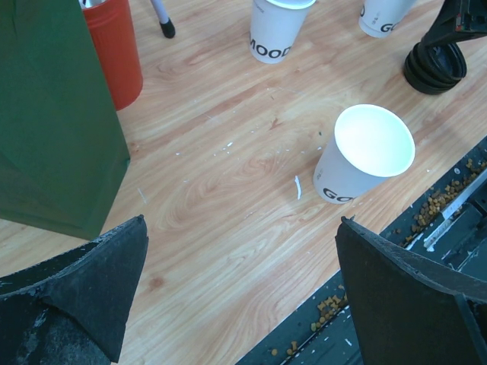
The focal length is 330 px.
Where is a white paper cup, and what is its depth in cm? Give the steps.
Position in the image: (370, 151)
Edges: (339, 116), (375, 184)
Size in pixels = √((375 − 339)² + (184 − 116)²) = 77 px
True size ≈ 8.2 cm
Depth = focal length × true size ÷ size in pixels = 330 × 8.2 ÷ 77 = 35.1 cm
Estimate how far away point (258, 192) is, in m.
0.418
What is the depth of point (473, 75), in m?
0.579
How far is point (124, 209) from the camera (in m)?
0.383
